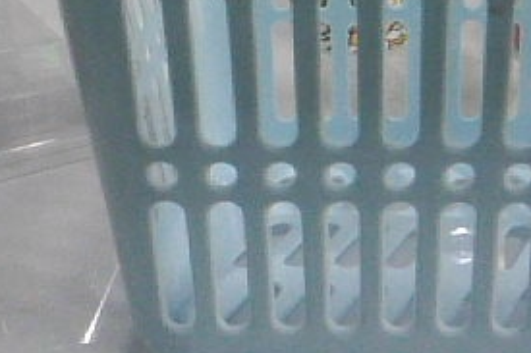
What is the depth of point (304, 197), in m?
0.31
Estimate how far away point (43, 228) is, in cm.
44.8
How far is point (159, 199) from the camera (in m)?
0.31
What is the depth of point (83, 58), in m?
0.29
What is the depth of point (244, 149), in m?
0.30
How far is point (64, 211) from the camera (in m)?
0.46
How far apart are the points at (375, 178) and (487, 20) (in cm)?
6.4
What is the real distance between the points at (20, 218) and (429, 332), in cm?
22.8
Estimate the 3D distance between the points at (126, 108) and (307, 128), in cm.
5.7
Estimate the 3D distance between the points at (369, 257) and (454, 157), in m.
0.05
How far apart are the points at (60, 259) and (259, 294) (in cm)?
14.1
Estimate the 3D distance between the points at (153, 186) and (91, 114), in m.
0.03
